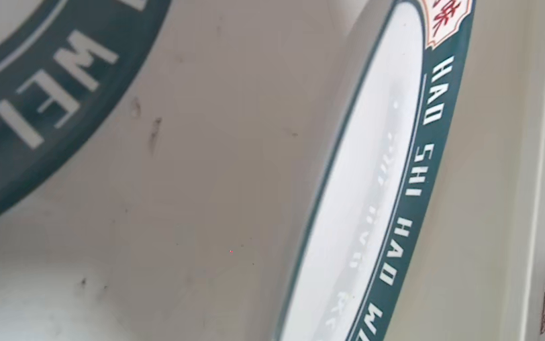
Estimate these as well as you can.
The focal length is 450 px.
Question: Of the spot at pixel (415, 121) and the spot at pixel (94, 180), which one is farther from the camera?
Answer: Between the spot at pixel (94, 180) and the spot at pixel (415, 121), the one lying at greater depth is the spot at pixel (415, 121).

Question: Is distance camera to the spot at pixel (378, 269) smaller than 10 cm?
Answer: Nope

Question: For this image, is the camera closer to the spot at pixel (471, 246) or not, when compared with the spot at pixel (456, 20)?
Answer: Nope

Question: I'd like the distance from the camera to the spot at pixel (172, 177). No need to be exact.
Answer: The depth of the spot at pixel (172, 177) is 14 cm.

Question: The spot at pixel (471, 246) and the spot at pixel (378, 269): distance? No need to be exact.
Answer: The direct distance between the spot at pixel (471, 246) and the spot at pixel (378, 269) works out to 5 cm.

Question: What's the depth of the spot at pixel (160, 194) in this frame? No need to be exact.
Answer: The distance between the camera and the spot at pixel (160, 194) comes out to 14 cm.

